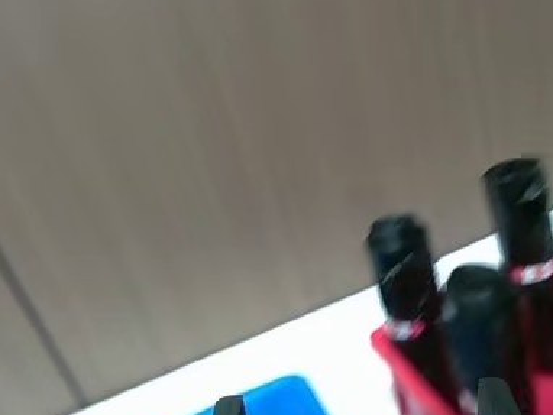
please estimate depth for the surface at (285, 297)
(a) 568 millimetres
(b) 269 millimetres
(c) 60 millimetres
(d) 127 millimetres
a

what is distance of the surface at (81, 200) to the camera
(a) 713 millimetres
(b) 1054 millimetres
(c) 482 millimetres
c

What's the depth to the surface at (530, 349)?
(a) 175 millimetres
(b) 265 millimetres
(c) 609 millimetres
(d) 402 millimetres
d

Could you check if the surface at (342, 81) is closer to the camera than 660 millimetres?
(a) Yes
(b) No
a

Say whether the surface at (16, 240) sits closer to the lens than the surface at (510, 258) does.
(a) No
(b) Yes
a

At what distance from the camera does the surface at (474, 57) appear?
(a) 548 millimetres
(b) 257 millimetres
a

